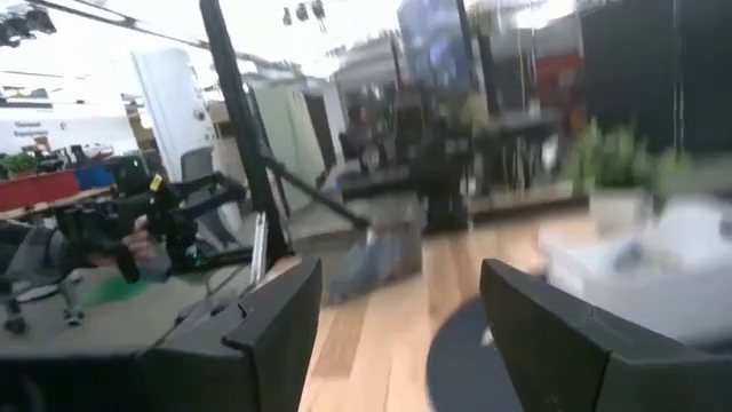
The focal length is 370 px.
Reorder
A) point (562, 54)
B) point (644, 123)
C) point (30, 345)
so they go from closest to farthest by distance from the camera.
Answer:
point (30, 345) < point (644, 123) < point (562, 54)

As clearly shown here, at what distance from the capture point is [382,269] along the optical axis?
581 mm

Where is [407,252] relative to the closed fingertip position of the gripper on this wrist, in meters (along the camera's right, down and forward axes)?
(0.055, 0.050, 0.482)

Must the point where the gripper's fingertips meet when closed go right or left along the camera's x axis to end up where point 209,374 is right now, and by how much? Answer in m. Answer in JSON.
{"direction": "left", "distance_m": 0.030}

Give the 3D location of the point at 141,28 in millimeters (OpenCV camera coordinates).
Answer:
(-1992, -1600, 3253)

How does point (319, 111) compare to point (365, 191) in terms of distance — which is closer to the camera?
point (365, 191)

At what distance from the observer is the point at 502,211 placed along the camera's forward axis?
759mm

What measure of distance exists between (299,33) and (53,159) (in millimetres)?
2867

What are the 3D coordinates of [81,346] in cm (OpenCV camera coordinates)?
(-184.0, 88.4, 237.5)

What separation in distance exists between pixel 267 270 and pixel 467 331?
467 millimetres

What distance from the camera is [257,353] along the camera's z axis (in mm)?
61

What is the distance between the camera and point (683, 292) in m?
0.32

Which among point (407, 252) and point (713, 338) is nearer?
point (713, 338)

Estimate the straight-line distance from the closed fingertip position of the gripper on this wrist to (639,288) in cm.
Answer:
30.1

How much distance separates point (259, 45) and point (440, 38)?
3999mm

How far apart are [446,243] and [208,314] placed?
43.9cm

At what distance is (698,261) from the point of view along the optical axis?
1.395 ft

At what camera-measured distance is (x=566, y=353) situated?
67 mm

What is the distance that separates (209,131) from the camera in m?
3.80

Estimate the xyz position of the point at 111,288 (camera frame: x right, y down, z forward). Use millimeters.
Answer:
(-2334, 729, 3369)

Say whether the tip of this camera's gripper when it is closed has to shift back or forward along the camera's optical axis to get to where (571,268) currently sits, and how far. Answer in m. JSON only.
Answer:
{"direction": "forward", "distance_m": 0.257}

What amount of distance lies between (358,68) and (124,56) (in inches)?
97.96

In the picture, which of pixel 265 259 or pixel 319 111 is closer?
pixel 265 259

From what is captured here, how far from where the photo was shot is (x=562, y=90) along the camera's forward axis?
4.32 m

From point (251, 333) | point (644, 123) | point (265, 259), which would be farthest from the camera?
point (644, 123)

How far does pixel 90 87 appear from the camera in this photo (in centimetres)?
377.3

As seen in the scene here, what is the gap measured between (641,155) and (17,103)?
5085 mm
